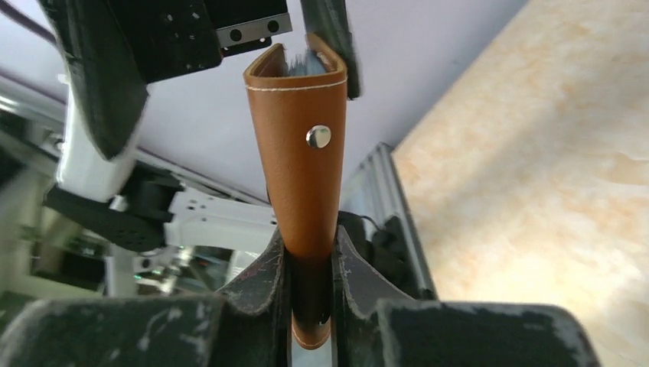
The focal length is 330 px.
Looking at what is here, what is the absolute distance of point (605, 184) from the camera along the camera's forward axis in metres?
0.30

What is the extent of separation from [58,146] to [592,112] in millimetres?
866

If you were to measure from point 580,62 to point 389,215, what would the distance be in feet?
1.12

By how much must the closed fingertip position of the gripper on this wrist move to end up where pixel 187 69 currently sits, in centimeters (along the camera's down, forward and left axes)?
(-8.0, 2.0, 6.6)

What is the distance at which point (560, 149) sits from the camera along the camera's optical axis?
1.166 feet

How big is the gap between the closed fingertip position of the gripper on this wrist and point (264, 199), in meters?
0.69

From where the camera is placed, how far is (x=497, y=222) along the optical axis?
39.1cm

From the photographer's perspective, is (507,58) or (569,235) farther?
(507,58)

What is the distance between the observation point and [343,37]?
4.28 inches

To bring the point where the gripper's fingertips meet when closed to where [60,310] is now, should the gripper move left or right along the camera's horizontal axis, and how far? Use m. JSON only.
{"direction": "left", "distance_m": 0.024}

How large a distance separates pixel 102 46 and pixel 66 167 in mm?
276

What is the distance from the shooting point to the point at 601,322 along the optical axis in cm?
26.7

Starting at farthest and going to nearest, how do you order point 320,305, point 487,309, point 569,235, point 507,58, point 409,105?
1. point 409,105
2. point 507,58
3. point 569,235
4. point 320,305
5. point 487,309

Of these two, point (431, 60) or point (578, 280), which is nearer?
point (578, 280)

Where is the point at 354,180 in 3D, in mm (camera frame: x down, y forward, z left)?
(-11, 765, -69)

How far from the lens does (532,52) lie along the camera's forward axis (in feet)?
1.46

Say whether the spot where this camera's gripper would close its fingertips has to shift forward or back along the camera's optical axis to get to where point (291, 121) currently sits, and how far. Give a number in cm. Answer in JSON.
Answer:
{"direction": "back", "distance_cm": 7.1}

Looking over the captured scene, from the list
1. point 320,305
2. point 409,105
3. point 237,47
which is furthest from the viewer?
point 409,105

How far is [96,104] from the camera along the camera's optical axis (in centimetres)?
11.5

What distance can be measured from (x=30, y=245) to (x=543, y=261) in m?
5.16

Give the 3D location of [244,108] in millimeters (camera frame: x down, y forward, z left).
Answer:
(-154, 662, 160)

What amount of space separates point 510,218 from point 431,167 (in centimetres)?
18.1

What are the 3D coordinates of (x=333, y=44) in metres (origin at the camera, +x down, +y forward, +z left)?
(-0.047, 0.109, -0.003)

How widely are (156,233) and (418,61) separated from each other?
1.714 ft

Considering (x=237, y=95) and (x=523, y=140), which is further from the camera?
(x=237, y=95)

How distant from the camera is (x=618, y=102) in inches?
12.67

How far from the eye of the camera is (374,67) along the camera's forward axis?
2.040 ft
